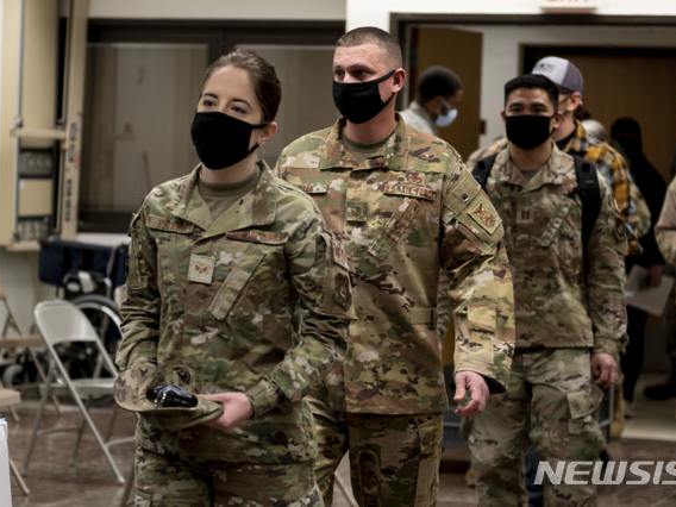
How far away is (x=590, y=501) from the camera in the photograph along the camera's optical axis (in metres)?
7.36

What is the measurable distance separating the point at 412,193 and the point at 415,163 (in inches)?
4.8

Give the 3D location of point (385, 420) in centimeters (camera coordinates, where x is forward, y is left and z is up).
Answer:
(595, -14, -48)

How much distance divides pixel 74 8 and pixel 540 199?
392 inches

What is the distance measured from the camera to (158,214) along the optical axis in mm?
4722

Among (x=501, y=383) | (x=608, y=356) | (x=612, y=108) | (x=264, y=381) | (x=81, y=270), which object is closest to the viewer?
(x=264, y=381)

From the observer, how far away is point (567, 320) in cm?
749

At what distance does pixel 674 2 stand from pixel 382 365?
22.6ft

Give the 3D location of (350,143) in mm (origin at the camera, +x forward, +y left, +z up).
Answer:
(6219, -38, 332)

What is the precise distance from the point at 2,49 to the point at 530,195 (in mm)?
9565

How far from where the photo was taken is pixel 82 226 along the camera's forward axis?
58.5 ft

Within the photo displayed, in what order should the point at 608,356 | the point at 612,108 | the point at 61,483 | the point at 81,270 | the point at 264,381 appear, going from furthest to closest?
1. the point at 612,108
2. the point at 81,270
3. the point at 61,483
4. the point at 608,356
5. the point at 264,381

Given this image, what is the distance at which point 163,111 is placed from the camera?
1774cm

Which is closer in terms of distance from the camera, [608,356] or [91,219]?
[608,356]

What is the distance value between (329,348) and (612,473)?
7310 millimetres

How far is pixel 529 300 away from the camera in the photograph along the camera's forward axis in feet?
24.8

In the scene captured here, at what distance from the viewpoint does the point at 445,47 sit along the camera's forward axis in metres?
14.8

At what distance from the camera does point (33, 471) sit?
37.9 ft

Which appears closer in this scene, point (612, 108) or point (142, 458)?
point (142, 458)

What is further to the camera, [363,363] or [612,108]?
[612,108]

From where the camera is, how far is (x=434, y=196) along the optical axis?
19.5 feet

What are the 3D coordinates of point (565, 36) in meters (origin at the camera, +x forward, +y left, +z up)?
(19.44, -2.15, 2.05)

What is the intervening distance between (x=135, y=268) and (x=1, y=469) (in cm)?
163
